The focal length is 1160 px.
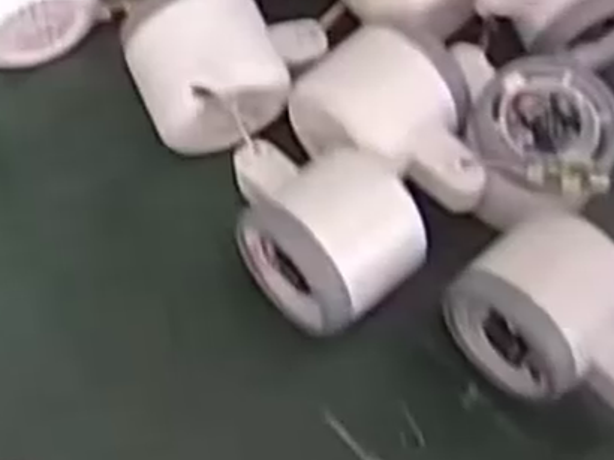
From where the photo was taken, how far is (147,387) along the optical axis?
0.461 metres

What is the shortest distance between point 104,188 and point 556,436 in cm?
21.0

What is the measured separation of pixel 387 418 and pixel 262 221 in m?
0.094

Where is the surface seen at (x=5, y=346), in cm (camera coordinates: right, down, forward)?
(-12.1, 4.7, 45.6)

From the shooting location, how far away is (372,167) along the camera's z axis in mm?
458

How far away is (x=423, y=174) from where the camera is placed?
1.542 ft

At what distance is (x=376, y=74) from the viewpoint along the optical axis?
47.0 cm

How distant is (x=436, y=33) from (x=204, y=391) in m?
0.175

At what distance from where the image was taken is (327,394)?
0.465 meters

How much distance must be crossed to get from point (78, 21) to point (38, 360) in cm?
14.4

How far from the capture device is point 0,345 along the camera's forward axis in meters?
0.456

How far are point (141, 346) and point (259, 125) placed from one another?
10.2 cm

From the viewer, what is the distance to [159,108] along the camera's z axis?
1.525 ft

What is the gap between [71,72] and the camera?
499mm

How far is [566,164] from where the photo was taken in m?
0.442

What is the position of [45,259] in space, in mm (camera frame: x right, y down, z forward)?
(-108, 12, 471)

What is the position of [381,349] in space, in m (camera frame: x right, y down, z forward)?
(0.030, 0.048, 0.469)
